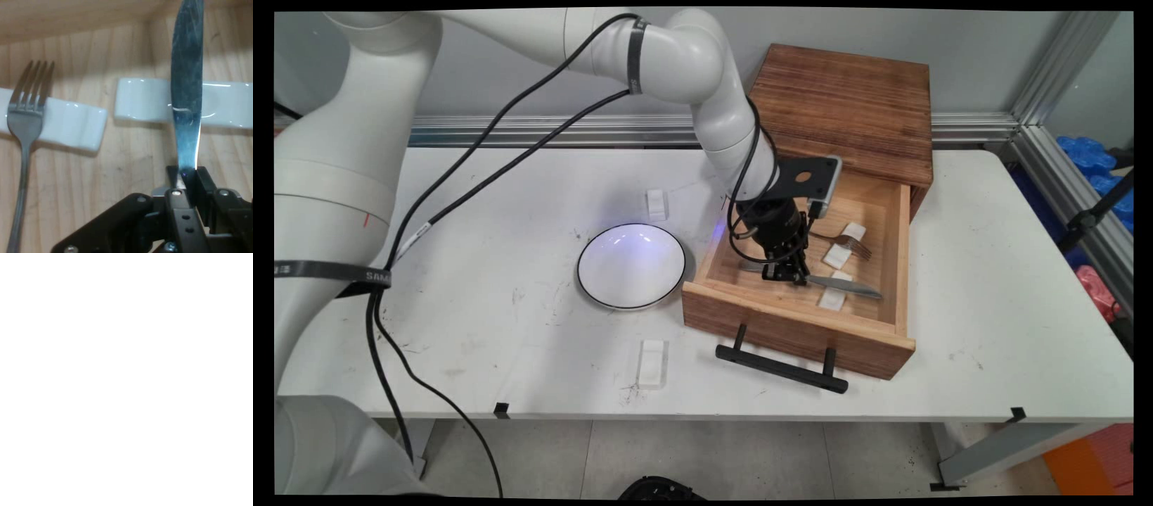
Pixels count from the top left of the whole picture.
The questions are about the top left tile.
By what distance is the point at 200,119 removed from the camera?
18.3 cm

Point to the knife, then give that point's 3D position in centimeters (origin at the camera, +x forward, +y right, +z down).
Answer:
[185,89], at (18.2, 3.4, -2.1)

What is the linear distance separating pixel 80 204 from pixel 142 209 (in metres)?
0.12

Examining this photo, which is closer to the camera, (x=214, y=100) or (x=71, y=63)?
(x=214, y=100)

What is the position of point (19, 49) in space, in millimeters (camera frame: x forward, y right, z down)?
(264, -87, -63)

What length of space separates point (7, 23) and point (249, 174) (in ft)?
0.67

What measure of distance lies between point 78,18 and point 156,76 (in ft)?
0.24

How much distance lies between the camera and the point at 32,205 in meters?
0.24

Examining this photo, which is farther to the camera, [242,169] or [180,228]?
[242,169]

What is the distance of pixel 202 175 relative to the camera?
164mm

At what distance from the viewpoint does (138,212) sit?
125 mm

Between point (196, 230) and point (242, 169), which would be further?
point (242, 169)

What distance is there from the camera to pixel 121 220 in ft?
0.39

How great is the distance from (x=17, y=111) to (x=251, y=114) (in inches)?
6.65

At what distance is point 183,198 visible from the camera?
0.438 feet

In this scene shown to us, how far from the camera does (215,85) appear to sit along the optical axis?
0.23m

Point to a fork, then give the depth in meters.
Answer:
(23, 131), 0.239 meters

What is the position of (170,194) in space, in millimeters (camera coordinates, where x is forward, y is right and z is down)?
(137, 19, 30)

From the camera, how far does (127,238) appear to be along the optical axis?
123 mm
